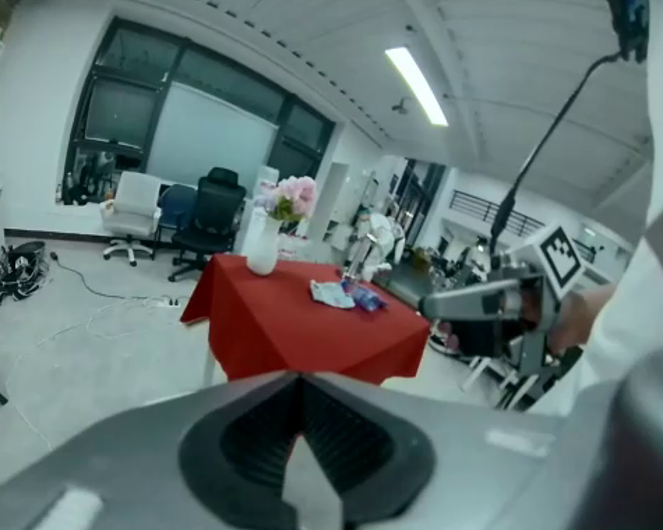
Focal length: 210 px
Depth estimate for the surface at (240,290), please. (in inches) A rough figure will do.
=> It's 22 in away.
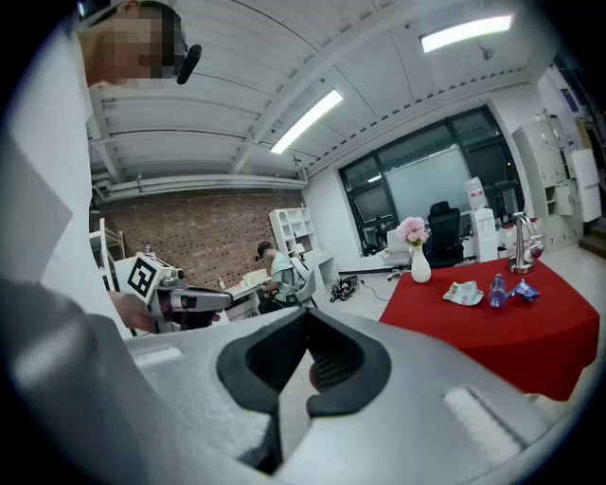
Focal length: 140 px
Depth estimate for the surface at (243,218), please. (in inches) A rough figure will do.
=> It's 103 in away.
